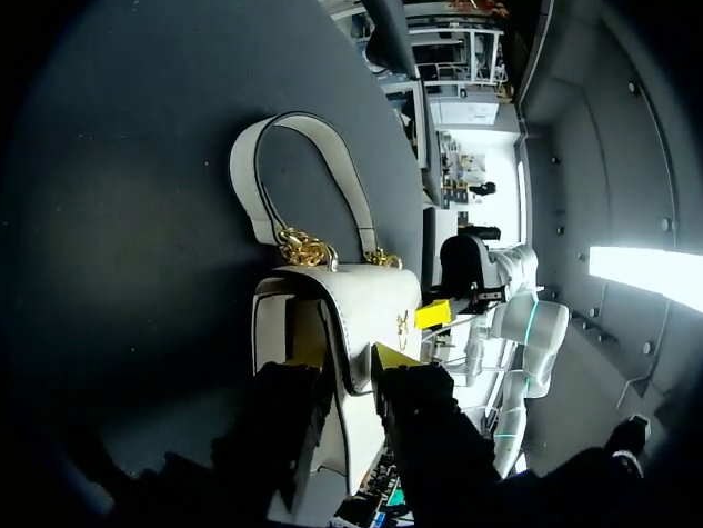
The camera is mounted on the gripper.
Input: What is the distance between the camera and the point at 383,69?
Options: 21.5 cm | 77.8 cm | 40.9 cm
Output: 77.8 cm
Input: What is the distance between the camera and the point at 378,123?
Options: 5.1 cm | 30.2 cm | 9.2 cm | 16.7 cm
Output: 30.2 cm
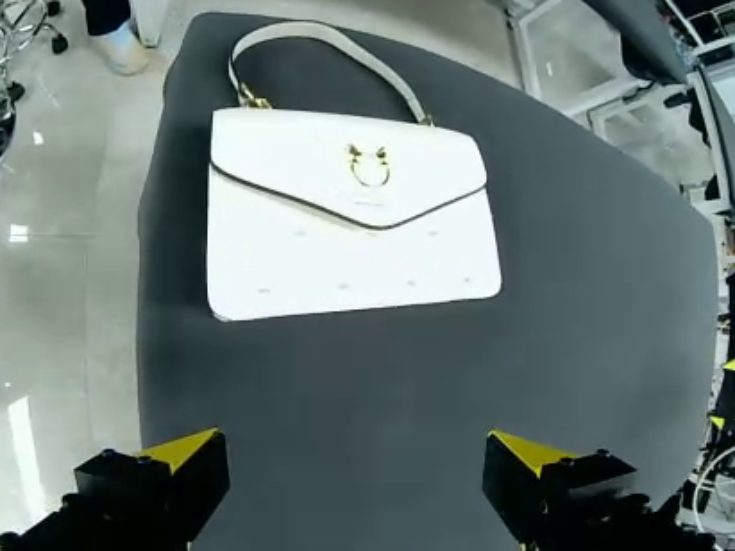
Input: What is the distance between the camera and the point at 639,446?
Options: 90.6 cm | 47.0 cm
Output: 47.0 cm
Input: What is the distance between the camera and the point at 580,29?
Options: 350.4 cm | 170.8 cm | 244.6 cm | 119.2 cm
Output: 170.8 cm
